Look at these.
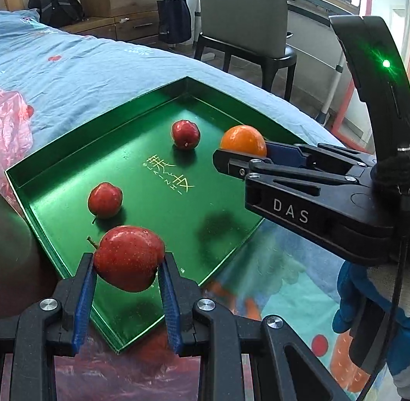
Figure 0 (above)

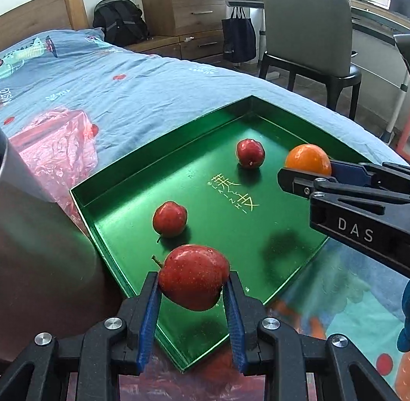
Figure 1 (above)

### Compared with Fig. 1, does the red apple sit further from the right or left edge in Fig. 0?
right

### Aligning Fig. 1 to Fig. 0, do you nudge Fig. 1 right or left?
left

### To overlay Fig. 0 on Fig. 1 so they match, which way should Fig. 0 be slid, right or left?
right

